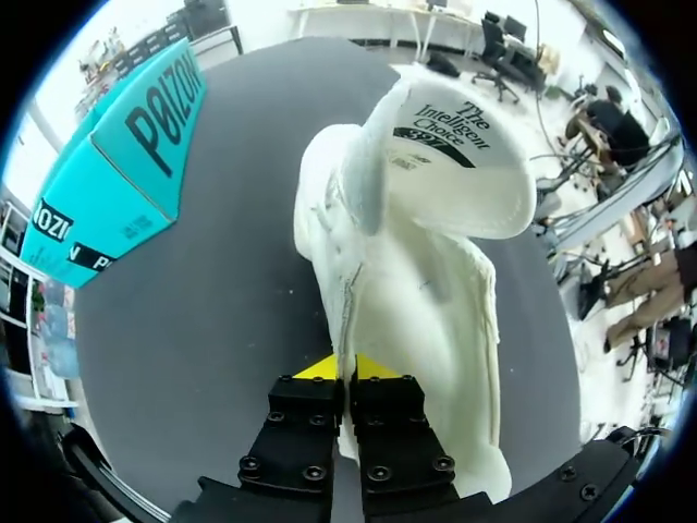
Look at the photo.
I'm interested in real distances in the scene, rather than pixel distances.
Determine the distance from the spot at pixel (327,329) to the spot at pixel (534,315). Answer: About 21.3 cm.
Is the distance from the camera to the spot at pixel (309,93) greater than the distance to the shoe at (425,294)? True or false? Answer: True.
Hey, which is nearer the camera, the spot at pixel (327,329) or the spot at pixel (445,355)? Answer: The spot at pixel (445,355).
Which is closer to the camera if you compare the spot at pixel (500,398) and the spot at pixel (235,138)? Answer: The spot at pixel (500,398).
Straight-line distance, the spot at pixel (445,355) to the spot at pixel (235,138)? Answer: About 34.4 cm.
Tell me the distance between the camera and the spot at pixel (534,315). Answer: About 18.1 cm.
